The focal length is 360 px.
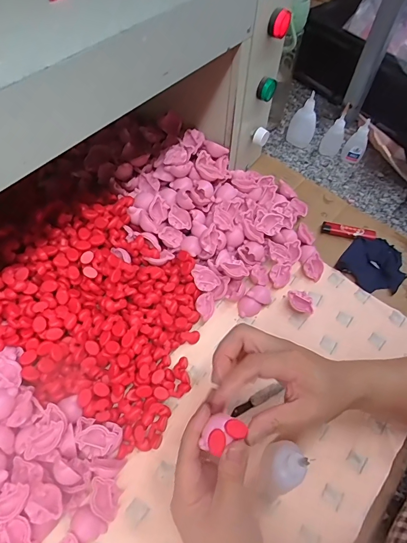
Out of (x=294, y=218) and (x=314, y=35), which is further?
(x=314, y=35)

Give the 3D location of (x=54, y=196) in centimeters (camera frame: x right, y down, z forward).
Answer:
(-19.6, -9.8, 47.6)

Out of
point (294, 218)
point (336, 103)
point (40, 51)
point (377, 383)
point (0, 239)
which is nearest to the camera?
point (40, 51)

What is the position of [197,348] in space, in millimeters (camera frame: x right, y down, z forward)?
(-7, 90, 424)

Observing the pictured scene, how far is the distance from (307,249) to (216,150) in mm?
183

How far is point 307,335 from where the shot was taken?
44.0cm

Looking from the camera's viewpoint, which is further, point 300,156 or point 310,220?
point 300,156

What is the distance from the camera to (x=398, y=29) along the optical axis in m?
0.551

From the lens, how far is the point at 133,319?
39.7 cm

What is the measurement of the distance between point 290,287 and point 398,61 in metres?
0.409

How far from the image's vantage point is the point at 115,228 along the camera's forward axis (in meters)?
0.433

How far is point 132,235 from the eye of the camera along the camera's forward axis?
1.442 ft

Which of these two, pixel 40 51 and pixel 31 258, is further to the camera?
pixel 31 258

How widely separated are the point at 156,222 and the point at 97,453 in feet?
0.862

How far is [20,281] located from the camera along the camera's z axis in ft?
1.253

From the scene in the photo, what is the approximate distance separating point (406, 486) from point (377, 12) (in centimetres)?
74.9

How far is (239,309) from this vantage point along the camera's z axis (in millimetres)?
452

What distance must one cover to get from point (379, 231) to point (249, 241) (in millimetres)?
208

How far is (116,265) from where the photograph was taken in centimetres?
40.9

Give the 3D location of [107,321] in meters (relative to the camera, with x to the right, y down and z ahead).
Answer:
(-0.105, 0.055, 0.393)

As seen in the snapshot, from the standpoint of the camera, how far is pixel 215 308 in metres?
0.458

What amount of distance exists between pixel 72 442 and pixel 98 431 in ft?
0.081

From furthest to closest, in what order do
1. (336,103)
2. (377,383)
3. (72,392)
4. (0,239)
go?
1. (336,103)
2. (0,239)
3. (72,392)
4. (377,383)
